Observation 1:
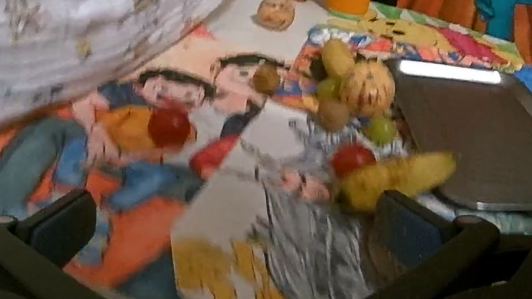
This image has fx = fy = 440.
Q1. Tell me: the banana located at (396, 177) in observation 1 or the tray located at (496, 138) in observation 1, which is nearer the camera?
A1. The banana.

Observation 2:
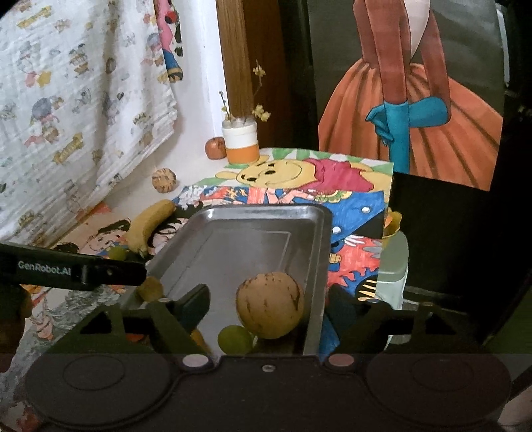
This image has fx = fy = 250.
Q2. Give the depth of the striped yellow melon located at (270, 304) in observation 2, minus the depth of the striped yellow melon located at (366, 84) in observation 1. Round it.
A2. -0.22 meters.

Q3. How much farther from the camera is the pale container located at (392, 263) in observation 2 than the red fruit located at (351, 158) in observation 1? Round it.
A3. 0.31 meters.

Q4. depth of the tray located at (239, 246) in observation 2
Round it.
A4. 0.30 meters.

